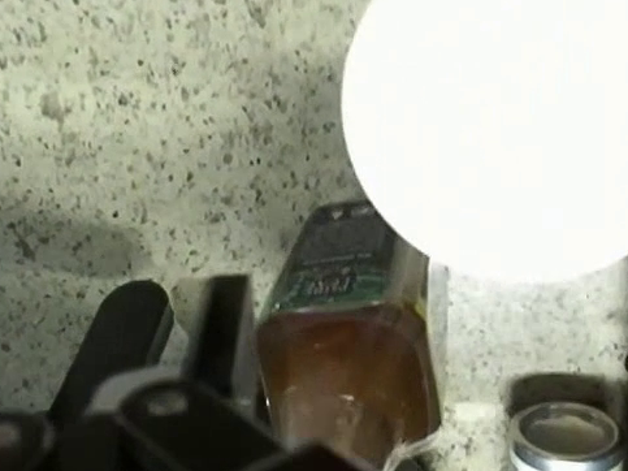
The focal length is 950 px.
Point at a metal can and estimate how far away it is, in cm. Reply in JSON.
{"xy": [568, 448], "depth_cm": 44.2}
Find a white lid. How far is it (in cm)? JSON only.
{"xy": [533, 57], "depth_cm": 21.3}
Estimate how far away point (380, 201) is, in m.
0.23
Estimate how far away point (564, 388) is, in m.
0.47
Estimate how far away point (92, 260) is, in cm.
47.9
